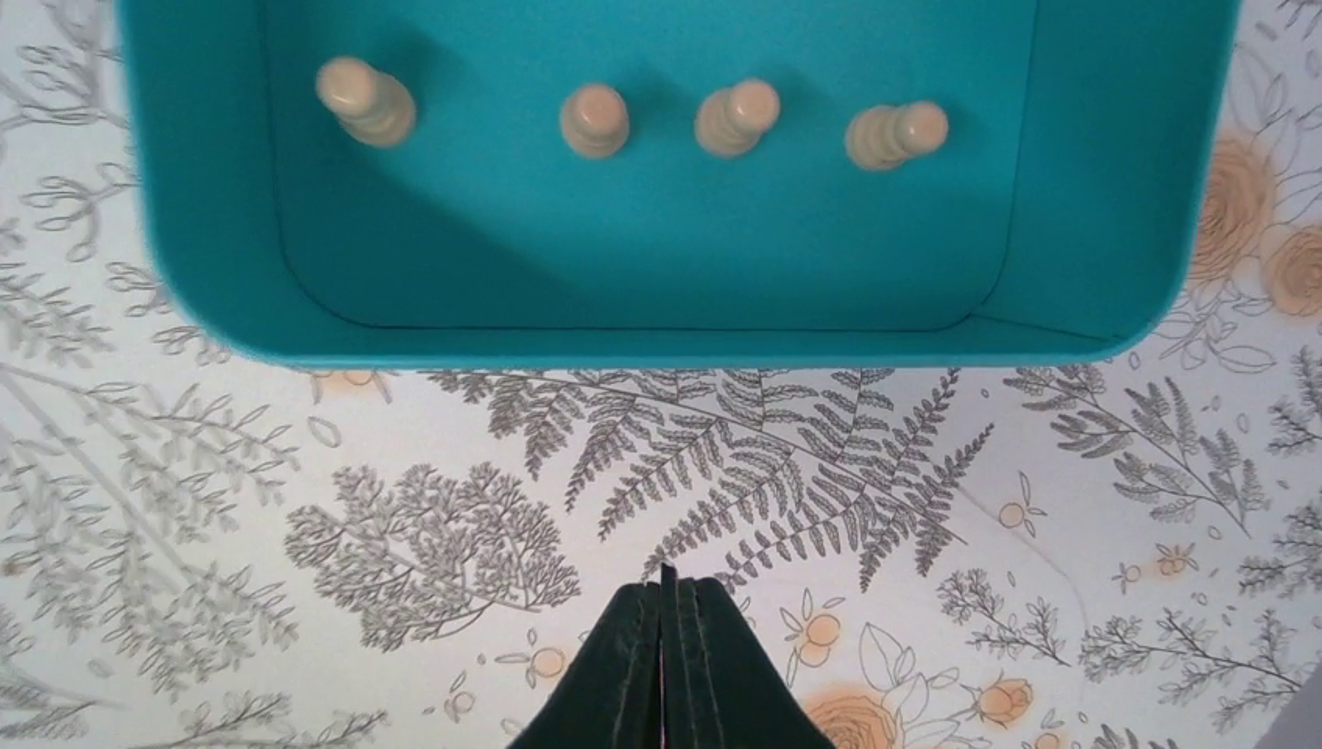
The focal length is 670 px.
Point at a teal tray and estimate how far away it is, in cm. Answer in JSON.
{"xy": [455, 250], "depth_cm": 15.9}
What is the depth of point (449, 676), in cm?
18.4
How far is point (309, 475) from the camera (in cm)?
16.6
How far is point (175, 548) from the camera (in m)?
0.165
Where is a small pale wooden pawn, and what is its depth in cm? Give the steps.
Location: (370, 100)
Opposite edges: (342, 124), (390, 76)
Size in pixels = √((390 - 342)² + (124 - 76)²) = 68 px
Real size ≈ 1.4 cm
Depth = focal length · real size / size in pixels = 670 · 1.4 / 68 = 13.8 cm
